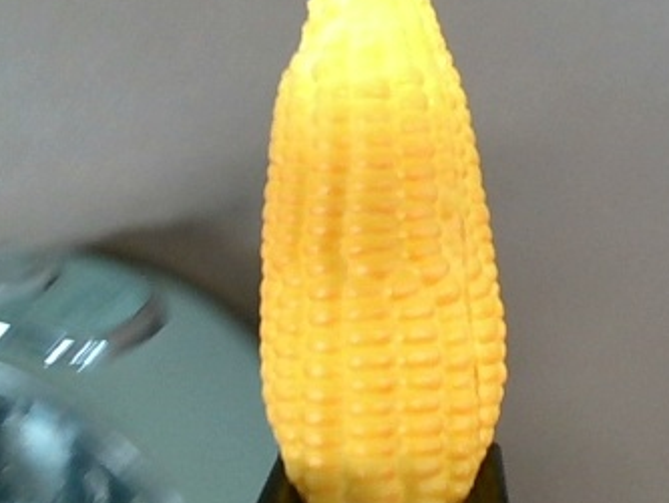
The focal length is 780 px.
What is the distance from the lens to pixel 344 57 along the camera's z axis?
0.457ft

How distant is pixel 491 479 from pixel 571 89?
246mm

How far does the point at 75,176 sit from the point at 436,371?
0.325 metres

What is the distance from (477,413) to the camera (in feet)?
0.472

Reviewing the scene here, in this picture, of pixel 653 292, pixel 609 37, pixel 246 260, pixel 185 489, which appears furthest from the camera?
pixel 246 260

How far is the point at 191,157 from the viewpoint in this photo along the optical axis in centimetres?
40.1

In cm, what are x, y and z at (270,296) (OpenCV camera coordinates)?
(-1.2, 0.8, 15.3)

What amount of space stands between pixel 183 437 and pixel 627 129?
0.230 meters

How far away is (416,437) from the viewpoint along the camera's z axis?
0.459ft

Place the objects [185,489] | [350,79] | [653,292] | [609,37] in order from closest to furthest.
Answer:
[350,79] < [185,489] < [609,37] < [653,292]

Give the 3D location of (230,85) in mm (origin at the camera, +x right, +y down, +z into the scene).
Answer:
(-50, -81, 386)

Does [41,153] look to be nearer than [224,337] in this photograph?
No

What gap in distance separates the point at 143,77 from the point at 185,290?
111mm

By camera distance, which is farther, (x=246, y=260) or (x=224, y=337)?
(x=246, y=260)

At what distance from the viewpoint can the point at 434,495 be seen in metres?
0.139

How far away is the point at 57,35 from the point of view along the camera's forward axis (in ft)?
1.324

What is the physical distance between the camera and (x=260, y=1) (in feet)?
1.217

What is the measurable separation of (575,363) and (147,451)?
0.202 metres

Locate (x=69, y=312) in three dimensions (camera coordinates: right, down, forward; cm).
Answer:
(-10.7, 2.4, 33.8)

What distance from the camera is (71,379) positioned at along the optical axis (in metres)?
0.304

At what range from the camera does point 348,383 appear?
142mm

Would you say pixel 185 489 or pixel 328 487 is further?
pixel 185 489

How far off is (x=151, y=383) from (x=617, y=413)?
220 millimetres
